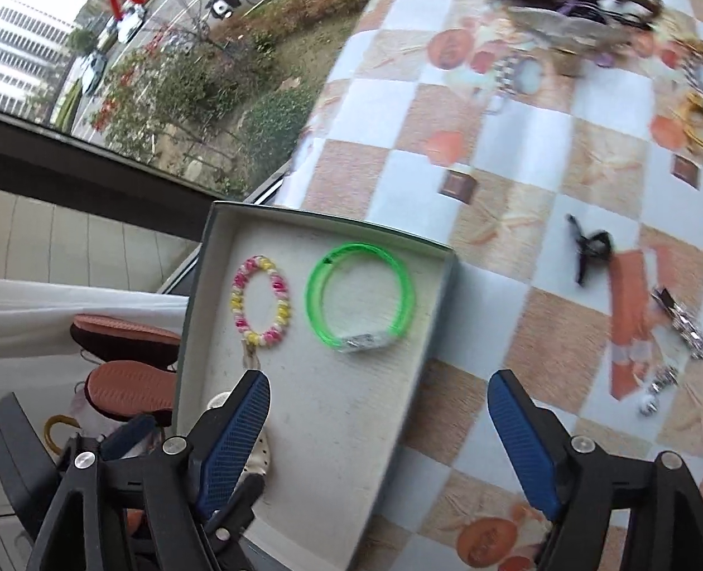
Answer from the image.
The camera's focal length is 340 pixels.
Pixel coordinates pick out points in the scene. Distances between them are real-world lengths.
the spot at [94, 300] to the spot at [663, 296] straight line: 848 millimeters.
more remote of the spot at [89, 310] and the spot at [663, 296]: The spot at [89, 310].
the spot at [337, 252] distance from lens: 245 millimeters.
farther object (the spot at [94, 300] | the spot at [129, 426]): The spot at [94, 300].
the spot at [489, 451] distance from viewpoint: 195 millimeters.
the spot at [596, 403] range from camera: 166 millimeters.
